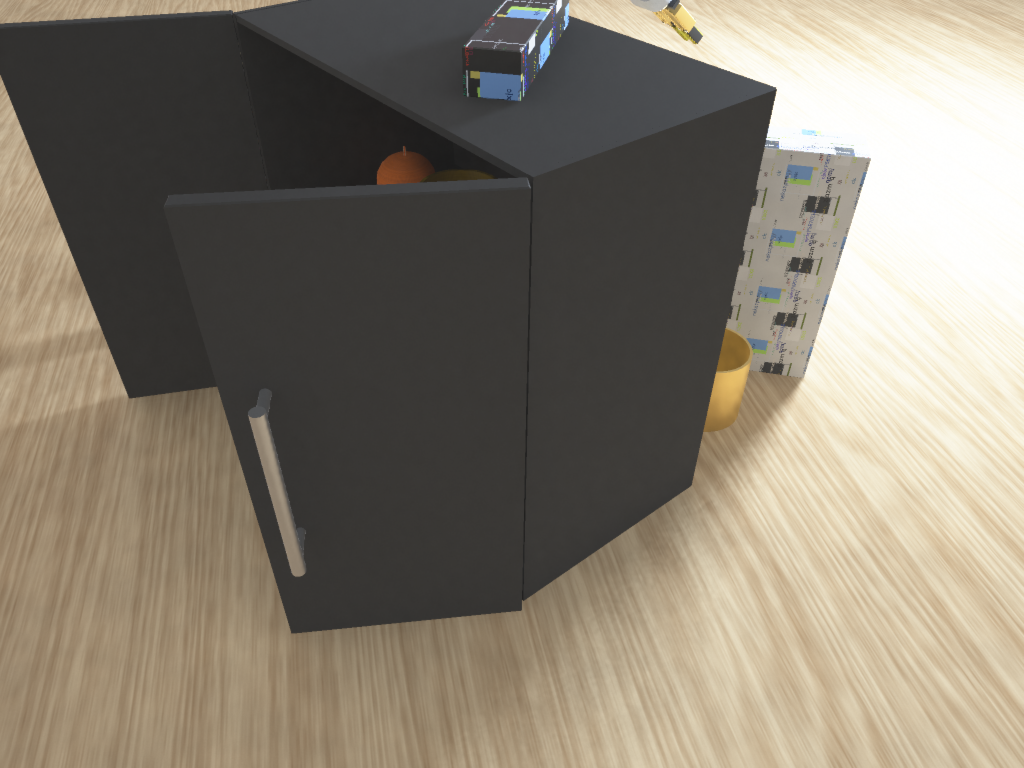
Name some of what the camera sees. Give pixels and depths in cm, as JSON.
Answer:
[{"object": "box", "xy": [512, 48], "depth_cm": 54.1}]

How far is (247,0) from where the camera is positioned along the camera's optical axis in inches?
87.43

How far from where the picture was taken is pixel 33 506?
819 millimetres

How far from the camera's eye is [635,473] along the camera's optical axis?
747mm

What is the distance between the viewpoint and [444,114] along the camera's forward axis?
54.1 cm

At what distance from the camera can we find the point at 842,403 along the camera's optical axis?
0.946 metres

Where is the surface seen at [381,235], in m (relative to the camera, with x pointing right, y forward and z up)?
(-0.076, 0.467, 0.086)

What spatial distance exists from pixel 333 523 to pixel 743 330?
1.833ft

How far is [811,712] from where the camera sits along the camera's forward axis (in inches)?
25.78

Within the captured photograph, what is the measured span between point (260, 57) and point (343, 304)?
14.90 inches

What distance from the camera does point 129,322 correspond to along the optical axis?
2.888ft

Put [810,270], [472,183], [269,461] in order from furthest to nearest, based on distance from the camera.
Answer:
[810,270]
[269,461]
[472,183]

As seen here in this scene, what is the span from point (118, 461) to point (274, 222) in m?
0.534

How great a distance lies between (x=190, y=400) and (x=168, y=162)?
11.34 inches

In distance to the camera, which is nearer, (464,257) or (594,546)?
(464,257)

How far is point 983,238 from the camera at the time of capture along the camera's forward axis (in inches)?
48.91

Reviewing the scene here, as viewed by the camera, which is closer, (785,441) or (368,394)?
(368,394)

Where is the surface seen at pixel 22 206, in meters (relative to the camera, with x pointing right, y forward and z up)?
(-0.792, 1.306, 0.287)
